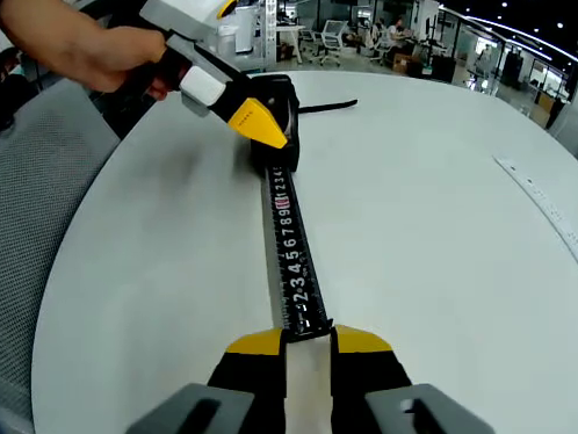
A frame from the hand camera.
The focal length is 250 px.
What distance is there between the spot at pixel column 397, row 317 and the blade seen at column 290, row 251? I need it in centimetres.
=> I get 8.1 cm.
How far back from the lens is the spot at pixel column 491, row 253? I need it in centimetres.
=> About 15.9 cm from the camera.
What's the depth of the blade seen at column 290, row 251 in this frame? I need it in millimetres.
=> It's 157 mm away.
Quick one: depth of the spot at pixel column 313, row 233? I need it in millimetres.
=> About 184 mm.
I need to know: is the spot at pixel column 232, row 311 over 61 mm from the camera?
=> Yep
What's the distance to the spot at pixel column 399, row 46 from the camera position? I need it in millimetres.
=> The depth is 3798 mm.
